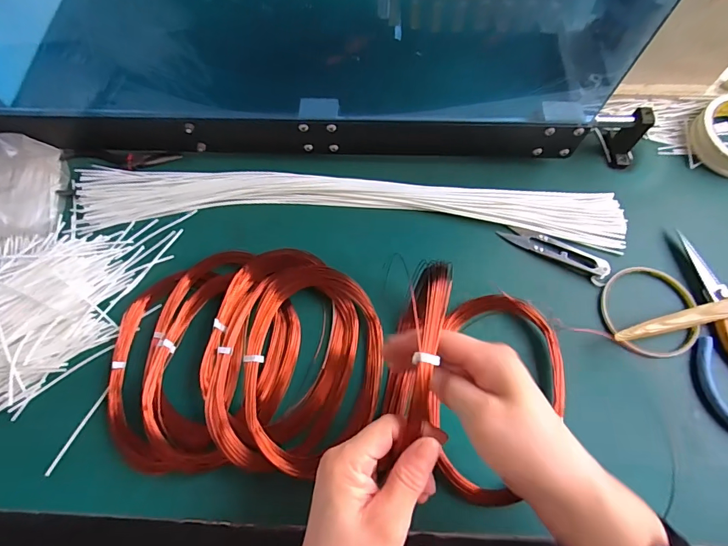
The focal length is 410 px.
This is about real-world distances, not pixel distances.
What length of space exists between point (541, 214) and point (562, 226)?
0.023 m

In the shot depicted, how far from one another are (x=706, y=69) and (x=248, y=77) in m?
0.494

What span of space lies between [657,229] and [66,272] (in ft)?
1.850

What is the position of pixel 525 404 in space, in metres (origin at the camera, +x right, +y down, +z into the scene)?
(0.090, 0.073, 0.232)

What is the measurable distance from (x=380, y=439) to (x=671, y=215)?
37.4 centimetres

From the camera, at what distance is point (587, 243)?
0.399 metres

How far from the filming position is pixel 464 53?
49.8 cm

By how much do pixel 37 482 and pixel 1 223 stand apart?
0.247 metres

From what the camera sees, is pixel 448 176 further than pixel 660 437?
Yes

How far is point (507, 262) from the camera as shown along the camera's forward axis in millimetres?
400

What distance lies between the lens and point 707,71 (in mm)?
432

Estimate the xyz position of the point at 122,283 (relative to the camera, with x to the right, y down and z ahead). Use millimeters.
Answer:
(-230, 10, 393)

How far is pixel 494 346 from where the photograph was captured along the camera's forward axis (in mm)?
252

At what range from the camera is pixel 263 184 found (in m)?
0.414

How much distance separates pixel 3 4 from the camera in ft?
1.547

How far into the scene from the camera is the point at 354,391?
1.141 feet

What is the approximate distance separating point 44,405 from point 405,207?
0.369 metres

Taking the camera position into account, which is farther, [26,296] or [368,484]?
[26,296]

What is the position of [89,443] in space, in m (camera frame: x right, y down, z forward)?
(-0.227, 0.141, 0.344)

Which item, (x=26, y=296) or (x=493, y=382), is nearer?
(x=493, y=382)

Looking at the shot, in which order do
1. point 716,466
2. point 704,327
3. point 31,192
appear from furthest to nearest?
point 31,192
point 704,327
point 716,466

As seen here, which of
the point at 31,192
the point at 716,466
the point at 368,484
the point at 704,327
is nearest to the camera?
the point at 368,484

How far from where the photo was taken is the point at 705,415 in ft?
1.118
